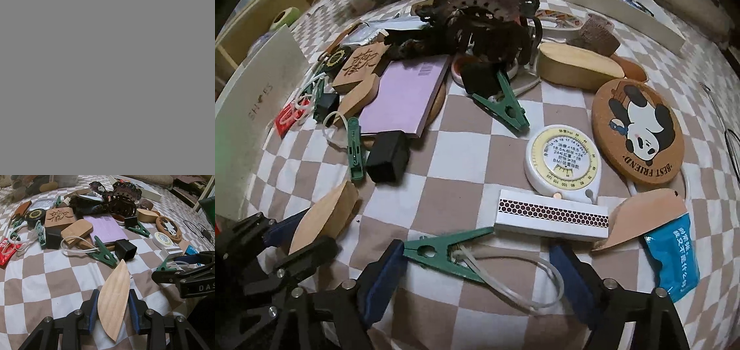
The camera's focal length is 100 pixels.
Measured from the camera, the checkered bed located at column 34, row 285 is 10.6 centimetres away.
Looking through the camera, the wooden leaf located at column 114, row 299 is about 10.1 centimetres away.
The z-distance from the camera to the point at column 153, row 240 is 20.4 centimetres.
Of the point at column 128, row 337 and the point at column 65, row 206, nearest the camera position is the point at column 128, row 337.
When the point at column 94, row 246 and the point at column 112, row 228 are compared by distance to the camera, the closer is the point at column 94, row 246.
The point at column 109, row 203 appears at a camera distance of 20.2 centimetres.
